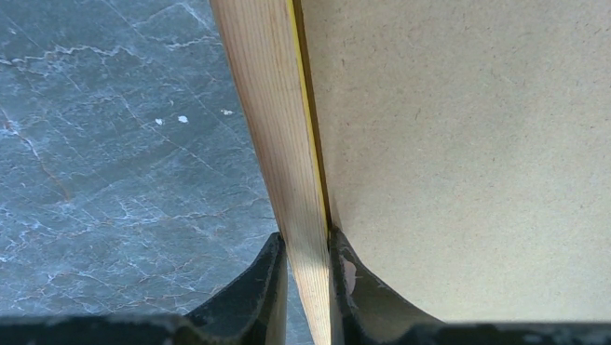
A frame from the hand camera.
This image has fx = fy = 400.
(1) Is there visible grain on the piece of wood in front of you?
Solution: Yes, there is.
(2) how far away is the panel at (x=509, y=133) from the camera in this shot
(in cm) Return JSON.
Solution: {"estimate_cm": 12.2}
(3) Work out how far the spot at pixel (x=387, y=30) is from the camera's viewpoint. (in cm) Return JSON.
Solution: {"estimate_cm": 9.9}
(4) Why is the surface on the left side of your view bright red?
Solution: The surface on the left is actually blue-grey with lighter veins, not bright red.
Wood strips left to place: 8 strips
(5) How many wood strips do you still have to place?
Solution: 8 strips
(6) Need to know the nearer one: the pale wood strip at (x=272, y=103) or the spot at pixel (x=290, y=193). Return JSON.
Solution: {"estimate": "pale wood strip at (x=272, y=103)"}
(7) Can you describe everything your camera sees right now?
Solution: My dark gripper fingers are at the bottom of the view, on either side of a pale wooden strip with a yellow line along its edge. To the right of the strip is a flat, plain beige surface. To the left is a blue-grey surface with lighter veins and a few small white specks.
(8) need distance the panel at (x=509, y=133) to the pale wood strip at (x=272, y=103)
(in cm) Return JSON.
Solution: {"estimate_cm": 7.3}
